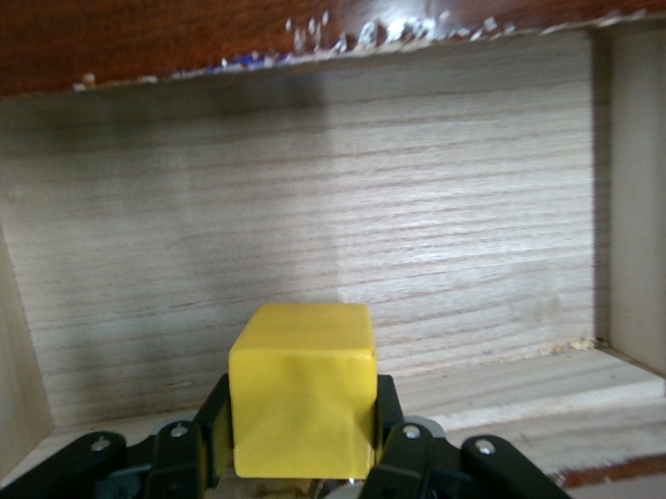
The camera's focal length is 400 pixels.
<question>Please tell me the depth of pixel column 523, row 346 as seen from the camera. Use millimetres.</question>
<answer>Looks like 218 mm.</answer>
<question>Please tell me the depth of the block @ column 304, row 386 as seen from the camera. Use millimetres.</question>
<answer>Looks like 136 mm.</answer>
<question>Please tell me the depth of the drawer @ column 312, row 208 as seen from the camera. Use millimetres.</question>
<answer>Looks like 196 mm.</answer>
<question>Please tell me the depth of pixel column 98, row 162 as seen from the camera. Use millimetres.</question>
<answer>Looks like 184 mm.</answer>
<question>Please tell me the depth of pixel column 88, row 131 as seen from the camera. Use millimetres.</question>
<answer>Looks like 181 mm.</answer>
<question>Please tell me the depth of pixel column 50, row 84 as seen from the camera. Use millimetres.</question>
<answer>Looks like 103 mm.</answer>
